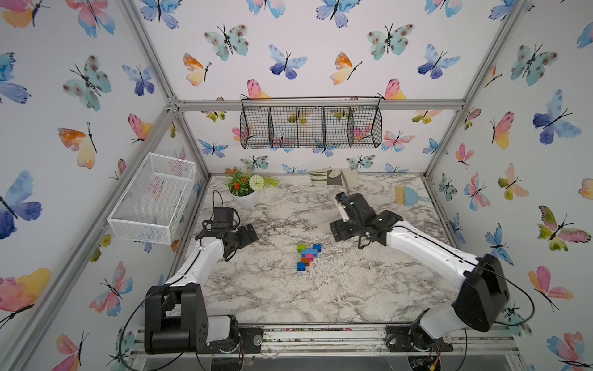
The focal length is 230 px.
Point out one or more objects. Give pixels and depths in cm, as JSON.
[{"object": "potted plant white pot", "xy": [244, 187], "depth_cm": 99.3}]
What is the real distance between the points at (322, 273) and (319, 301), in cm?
10.5
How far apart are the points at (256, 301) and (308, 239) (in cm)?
31.3
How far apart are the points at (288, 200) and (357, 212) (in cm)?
53.9
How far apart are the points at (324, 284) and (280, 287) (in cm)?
16.3
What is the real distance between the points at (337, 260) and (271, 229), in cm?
31.4
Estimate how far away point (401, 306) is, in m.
0.823
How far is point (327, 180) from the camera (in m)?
1.193
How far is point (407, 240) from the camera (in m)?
0.533
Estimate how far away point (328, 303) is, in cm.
83.3
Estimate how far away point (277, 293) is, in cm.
85.4
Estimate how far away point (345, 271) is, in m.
0.906
